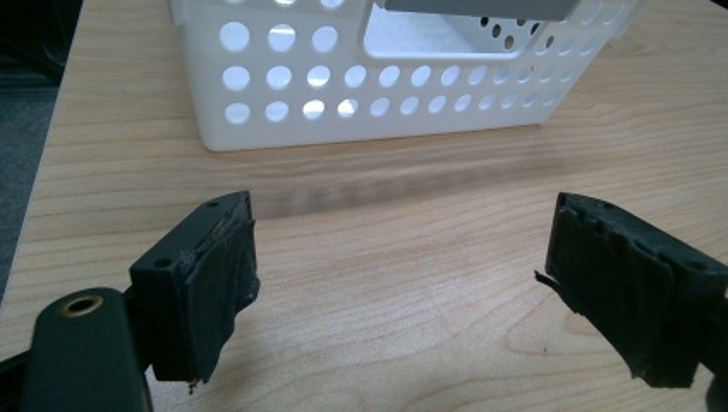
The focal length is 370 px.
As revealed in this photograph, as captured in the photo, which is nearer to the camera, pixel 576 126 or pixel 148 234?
pixel 148 234

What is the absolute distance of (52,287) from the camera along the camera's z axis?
0.375ft

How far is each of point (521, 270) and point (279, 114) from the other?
12.1 centimetres

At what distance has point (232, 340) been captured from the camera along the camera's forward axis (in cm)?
11.6

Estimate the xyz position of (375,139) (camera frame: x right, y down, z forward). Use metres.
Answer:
(0.007, -0.033, 0.190)

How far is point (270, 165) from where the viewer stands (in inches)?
6.54

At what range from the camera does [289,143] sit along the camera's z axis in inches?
6.75

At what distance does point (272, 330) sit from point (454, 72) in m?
0.131

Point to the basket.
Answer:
(378, 78)

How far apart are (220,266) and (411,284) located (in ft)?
0.267

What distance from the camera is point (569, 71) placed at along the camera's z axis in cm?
19.2

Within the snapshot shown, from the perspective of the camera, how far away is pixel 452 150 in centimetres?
19.8

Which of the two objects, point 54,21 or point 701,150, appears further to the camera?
point 54,21

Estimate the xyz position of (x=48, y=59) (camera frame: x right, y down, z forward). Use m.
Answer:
(-1.095, -0.511, 1.290)

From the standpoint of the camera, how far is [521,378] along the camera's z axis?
0.125 m

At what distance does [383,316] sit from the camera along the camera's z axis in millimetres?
130

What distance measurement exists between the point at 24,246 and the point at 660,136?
0.343m

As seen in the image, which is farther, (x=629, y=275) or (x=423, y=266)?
(x=423, y=266)
